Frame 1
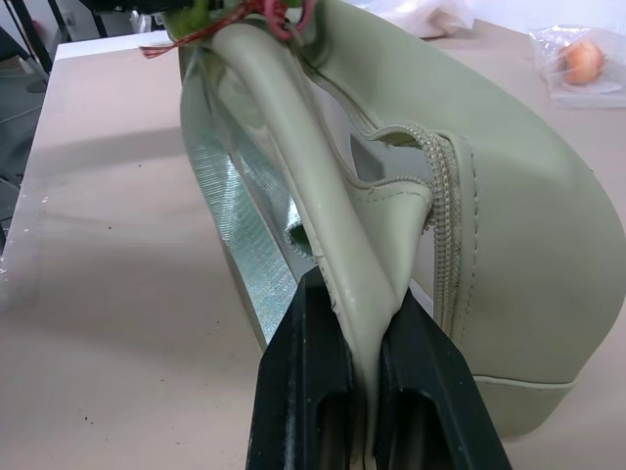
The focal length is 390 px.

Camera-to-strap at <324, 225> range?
7.1 cm.
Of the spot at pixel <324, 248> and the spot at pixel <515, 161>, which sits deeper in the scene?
The spot at pixel <515, 161>.
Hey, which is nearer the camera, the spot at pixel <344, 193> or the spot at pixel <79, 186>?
The spot at pixel <344, 193>.
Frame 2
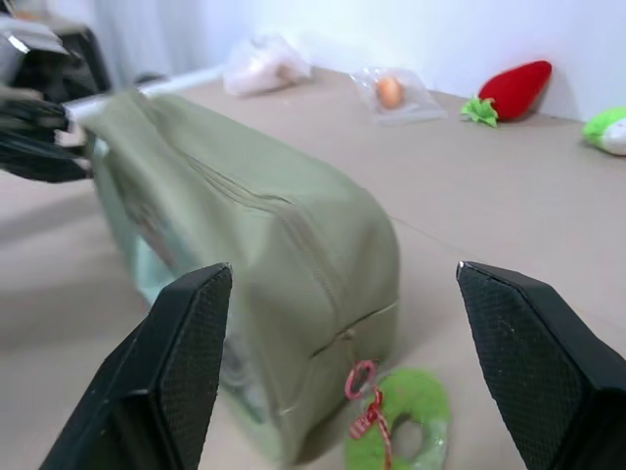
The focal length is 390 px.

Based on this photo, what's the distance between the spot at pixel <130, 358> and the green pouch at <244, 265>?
9.0 cm.
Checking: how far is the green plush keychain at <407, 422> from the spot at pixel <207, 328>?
17.8 cm.
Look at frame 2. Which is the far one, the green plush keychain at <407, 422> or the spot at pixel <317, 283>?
The green plush keychain at <407, 422>.
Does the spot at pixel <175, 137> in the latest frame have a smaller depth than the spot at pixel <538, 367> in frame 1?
No.
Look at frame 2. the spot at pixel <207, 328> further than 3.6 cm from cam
Yes.
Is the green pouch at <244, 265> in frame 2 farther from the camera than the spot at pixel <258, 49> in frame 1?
Yes.
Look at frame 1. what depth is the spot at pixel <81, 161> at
38.5 cm.
